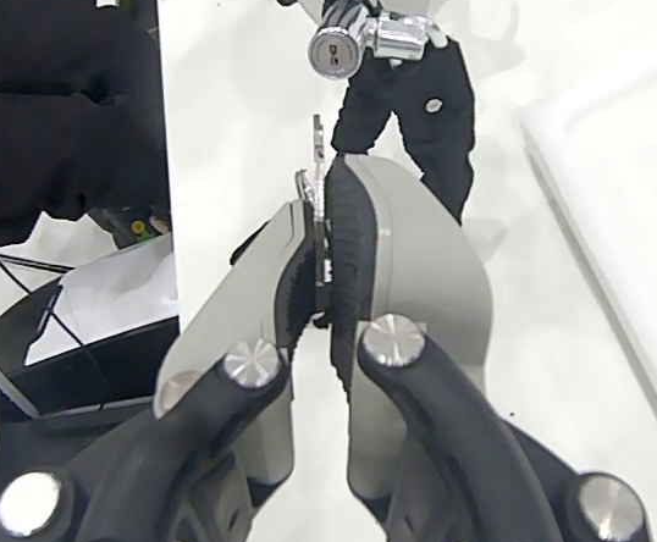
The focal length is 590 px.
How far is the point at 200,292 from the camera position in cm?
43.1

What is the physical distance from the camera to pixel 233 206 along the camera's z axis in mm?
440

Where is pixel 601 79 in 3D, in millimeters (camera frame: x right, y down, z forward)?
(144, -101, 298)

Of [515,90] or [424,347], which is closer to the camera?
[424,347]

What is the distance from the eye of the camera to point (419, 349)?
85 mm

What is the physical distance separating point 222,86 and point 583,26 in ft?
0.939

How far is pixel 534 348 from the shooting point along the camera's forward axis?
0.318 metres

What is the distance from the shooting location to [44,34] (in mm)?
753

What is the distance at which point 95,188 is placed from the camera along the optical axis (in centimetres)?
71.0

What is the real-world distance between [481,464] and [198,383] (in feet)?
0.128

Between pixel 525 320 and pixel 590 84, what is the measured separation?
133mm

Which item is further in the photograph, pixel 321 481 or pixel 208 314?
pixel 321 481

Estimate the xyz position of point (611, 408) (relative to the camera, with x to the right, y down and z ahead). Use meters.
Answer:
(0.139, 0.069, 0.294)

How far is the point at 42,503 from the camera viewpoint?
0.243 ft

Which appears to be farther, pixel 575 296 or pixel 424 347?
pixel 575 296

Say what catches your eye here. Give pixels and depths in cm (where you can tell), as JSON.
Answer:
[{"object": "key", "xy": [319, 150]}, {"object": "keyhole", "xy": [335, 50], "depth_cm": 19.8}]

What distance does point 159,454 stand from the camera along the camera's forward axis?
0.241 feet

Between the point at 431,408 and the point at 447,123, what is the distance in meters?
0.184
